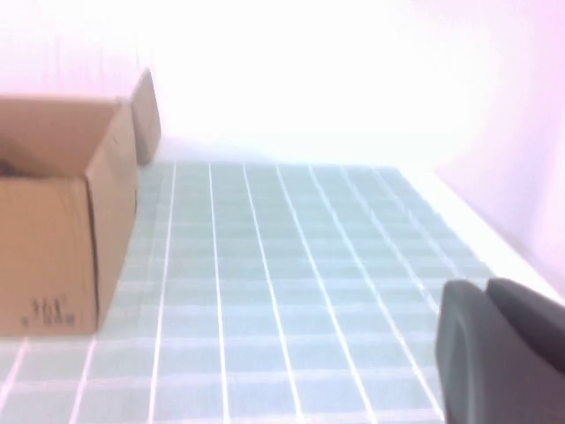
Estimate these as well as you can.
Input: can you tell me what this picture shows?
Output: an open brown cardboard box sits on a pale green surface with a white grid, with a bright washed-out wall behind and dark gripper fingers at the lower right.
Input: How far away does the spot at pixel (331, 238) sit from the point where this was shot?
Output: Roughly 0.569 meters.
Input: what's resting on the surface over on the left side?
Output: an open cardboard box
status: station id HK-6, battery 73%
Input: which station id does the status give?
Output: the station id is HK-6.
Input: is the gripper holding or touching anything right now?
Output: no, it doesn't look like it's holding or touching anything.
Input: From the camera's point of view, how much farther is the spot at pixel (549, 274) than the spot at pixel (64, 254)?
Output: Roughly 0.404 meters.
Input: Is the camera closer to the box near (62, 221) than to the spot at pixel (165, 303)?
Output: Yes.
